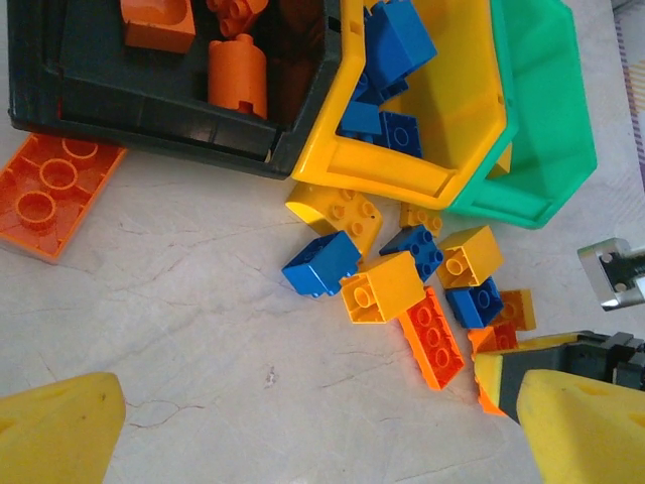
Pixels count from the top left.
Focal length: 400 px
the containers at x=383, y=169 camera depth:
23.0 cm.
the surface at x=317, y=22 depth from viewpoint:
17.9 cm.
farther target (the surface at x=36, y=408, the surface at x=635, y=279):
The surface at x=635, y=279.
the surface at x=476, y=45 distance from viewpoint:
25.1 cm.
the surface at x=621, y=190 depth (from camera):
52.1 cm.
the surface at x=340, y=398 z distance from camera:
23.7 cm.
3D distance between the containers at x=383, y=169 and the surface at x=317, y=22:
8.6 cm.
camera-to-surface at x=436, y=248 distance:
27.7 cm.
